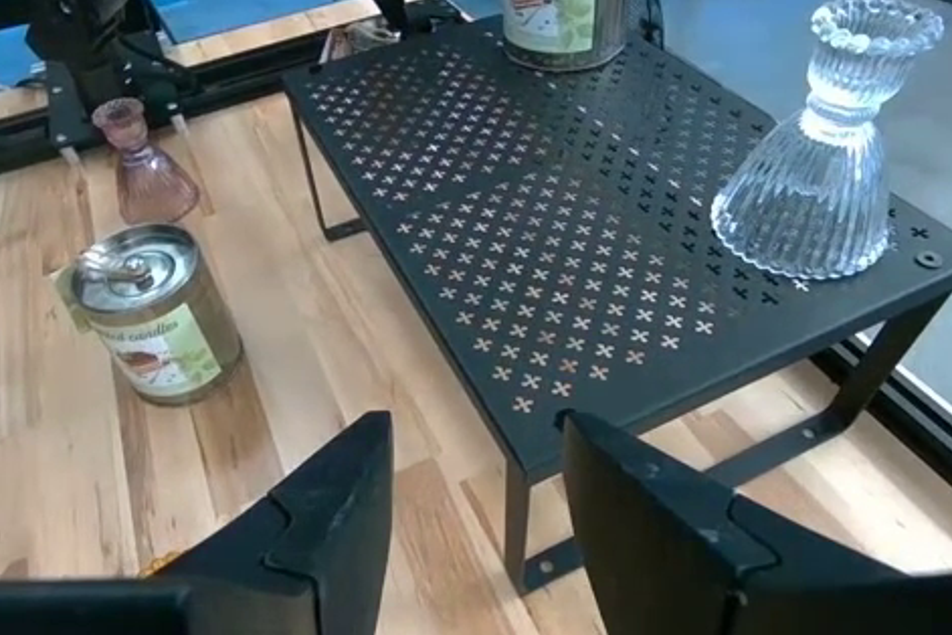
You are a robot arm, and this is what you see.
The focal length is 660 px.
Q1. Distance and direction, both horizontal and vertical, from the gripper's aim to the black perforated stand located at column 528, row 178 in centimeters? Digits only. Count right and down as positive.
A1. 4, -1

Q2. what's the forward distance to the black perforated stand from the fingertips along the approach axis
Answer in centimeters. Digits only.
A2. 23

